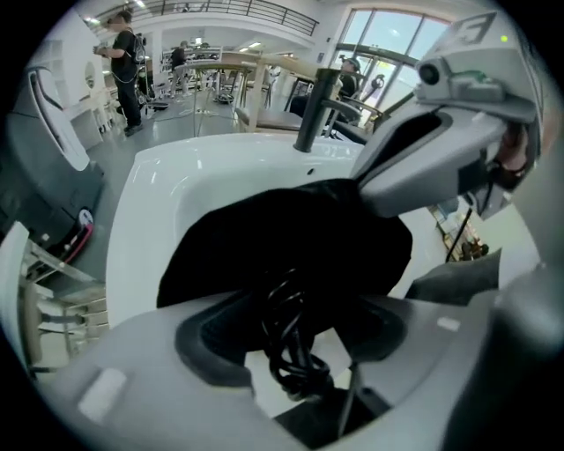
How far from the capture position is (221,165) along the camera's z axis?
0.197 m

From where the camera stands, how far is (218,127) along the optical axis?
1.319 m

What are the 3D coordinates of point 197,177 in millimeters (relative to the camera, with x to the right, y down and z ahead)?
(-136, -69, 172)

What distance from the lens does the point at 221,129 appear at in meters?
1.308

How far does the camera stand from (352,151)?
15.28 inches

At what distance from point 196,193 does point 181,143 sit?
0.137 meters

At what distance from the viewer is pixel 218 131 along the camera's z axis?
125.5cm

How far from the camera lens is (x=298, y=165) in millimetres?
265

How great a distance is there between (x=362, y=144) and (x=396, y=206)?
3.104 feet

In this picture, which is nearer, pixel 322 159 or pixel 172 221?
pixel 172 221

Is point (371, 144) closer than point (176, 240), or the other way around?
point (371, 144)

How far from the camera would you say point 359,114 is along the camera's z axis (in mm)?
174

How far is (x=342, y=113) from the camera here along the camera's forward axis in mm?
189

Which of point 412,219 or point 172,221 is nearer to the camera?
point 172,221

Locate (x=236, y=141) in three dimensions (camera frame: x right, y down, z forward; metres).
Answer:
(-0.108, -0.169, 0.239)

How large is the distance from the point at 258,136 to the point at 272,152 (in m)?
0.065

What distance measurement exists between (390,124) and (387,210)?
0.086 meters

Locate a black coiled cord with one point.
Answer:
[286, 313]
